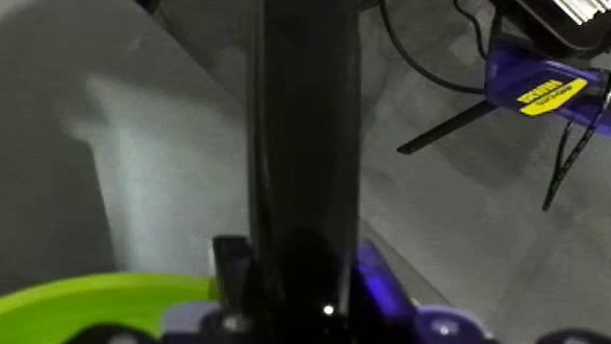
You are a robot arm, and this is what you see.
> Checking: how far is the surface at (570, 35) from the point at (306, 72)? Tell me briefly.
Somewhere around 37.7 cm.
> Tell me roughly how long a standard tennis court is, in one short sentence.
A standard tennis court is about 23.8 metres long.
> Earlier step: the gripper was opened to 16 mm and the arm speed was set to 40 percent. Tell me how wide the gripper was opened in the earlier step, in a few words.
16 mm
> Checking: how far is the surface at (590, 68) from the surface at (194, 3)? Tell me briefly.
Approximately 82.3 cm.
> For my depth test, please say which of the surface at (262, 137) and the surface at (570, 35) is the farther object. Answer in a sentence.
The surface at (570, 35) is deeper.
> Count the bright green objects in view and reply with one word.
One
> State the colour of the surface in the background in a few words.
Plain grey
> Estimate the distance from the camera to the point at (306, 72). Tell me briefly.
Roughly 15.1 cm from the viewpoint.
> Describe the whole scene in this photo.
A blurry, dim view looks past a dark vertical bar in the middle toward a grey surface. A bright green curved object is at the lower left, and a purple tool-like object with a yellow label is at the upper right near some black cables. Several dark, rounded shapes run along the bottom edge.
